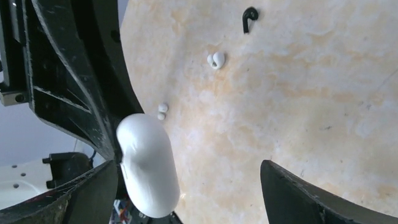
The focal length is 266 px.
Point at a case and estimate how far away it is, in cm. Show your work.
Location: (147, 164)
Edge pixels: (137, 114), (159, 218)
Apparent size = √((159 - 137)² + (218 - 114)²) = 106 px
Real size ≈ 6.6 cm
Distance from the camera = focal length × real size / apparent size = 266 × 6.6 / 106 = 16.6 cm
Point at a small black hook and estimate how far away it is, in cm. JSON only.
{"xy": [247, 15], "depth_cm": 32.1}
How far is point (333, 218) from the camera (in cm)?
7.4
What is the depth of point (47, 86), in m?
0.177
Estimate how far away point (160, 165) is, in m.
0.156
